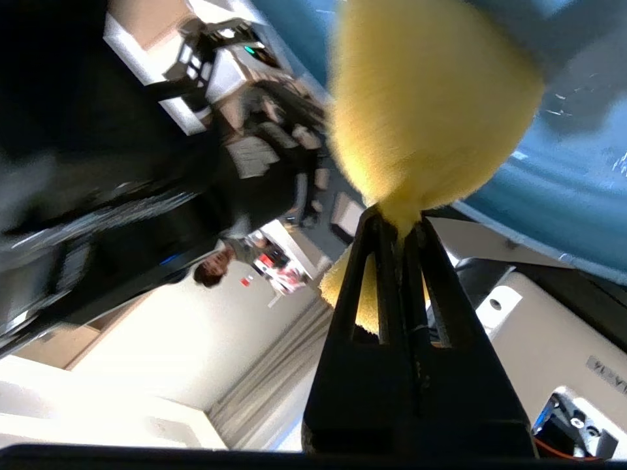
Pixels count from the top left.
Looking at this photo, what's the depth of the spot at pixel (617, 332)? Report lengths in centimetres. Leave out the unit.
27.0

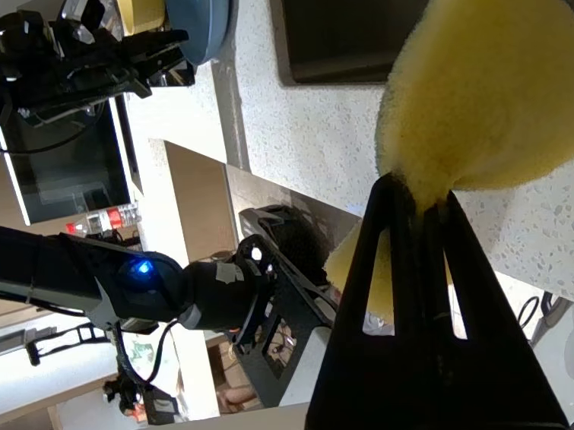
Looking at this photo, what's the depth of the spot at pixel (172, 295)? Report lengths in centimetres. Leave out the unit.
59.1

